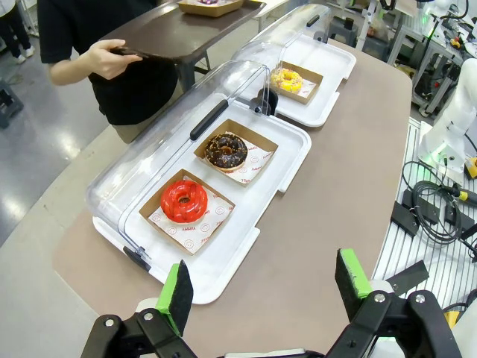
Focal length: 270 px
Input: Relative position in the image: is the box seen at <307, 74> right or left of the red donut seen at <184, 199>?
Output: Right.
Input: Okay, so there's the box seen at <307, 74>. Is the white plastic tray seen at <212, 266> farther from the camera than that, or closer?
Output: Closer.
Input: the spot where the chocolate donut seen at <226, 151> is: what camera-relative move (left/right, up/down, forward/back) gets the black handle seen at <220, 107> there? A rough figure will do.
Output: Right by 0 centimetres, down by 5 centimetres, forward by 17 centimetres.
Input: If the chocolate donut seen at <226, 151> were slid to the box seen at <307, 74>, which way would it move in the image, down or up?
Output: Up.
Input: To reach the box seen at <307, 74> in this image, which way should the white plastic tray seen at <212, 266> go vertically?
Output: Up.
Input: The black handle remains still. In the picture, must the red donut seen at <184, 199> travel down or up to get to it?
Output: Up.
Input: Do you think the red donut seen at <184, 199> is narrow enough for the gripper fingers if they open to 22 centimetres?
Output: Yep.
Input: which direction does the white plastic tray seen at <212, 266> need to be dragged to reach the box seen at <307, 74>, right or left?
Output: Right.
